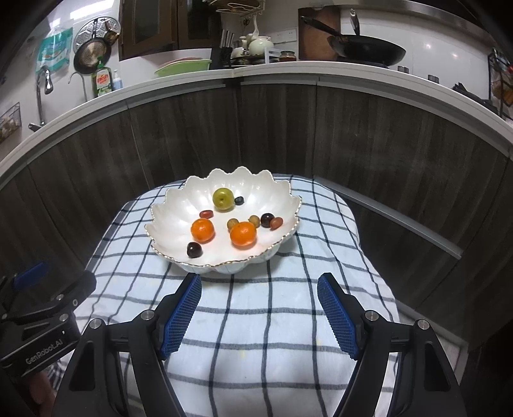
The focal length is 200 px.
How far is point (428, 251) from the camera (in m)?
0.44
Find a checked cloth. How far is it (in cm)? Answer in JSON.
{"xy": [259, 351], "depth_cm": 21.0}
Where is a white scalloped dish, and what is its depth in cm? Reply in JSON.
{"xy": [264, 194], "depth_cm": 43.0}
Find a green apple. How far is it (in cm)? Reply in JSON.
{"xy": [223, 199], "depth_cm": 41.1}
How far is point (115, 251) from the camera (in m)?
0.34
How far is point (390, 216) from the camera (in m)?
0.51
